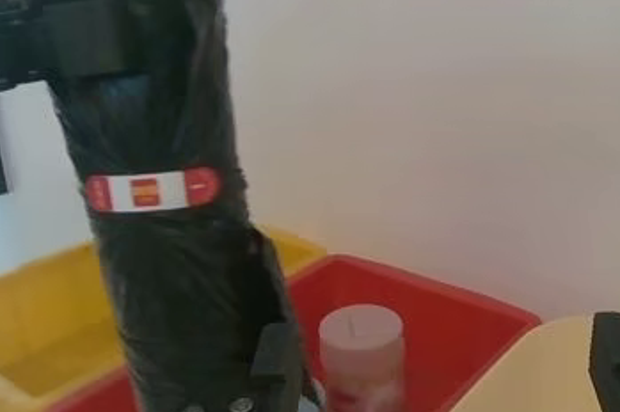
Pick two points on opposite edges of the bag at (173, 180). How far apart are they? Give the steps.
Actual span ≈ 4.3 cm
Endpoints: (88, 204), (237, 163)
Span in the image = √((237 − 88)² + (204 − 163)²) = 155 px
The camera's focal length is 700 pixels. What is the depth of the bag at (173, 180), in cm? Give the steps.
Distance = focal length × actual span / span in the image = 700 × 4.3 / 155 = 19.4 cm
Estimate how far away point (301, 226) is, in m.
0.667
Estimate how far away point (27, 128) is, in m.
0.928
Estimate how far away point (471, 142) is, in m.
0.534
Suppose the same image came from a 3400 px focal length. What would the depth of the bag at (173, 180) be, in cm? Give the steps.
Distance = focal length × actual span / span in the image = 3400 × 4.3 / 155 = 94.3 cm
